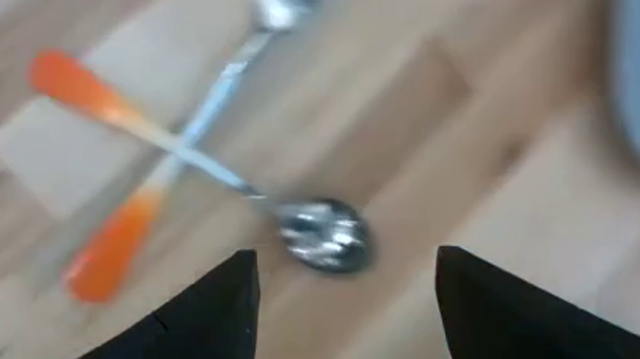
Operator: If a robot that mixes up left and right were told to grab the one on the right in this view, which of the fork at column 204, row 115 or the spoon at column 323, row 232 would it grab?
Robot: the fork
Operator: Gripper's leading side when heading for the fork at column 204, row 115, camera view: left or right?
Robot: left
